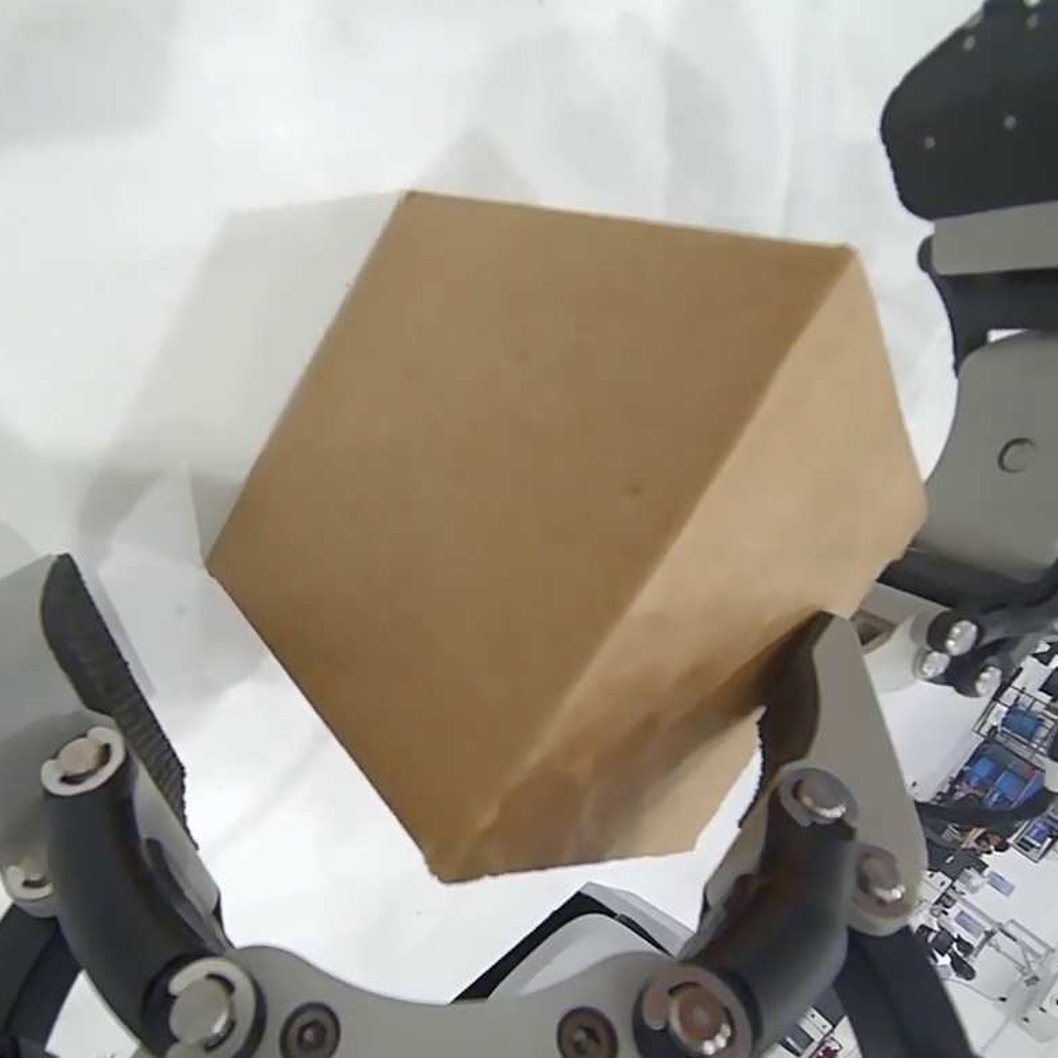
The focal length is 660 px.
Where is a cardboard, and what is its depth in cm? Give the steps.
Pixel: (566, 468)
Edge pixels: (367, 774), (749, 237)
Size in the image = sqrt((749 - 367)**2 + (774 - 237)**2) = 659 px
Real size ~ 8.5 cm
Depth = focal length * real size / size in the image = 660 * 8.5 / 659 = 8.5 cm
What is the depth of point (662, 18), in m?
0.129
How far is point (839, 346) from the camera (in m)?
0.077
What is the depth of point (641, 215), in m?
0.151
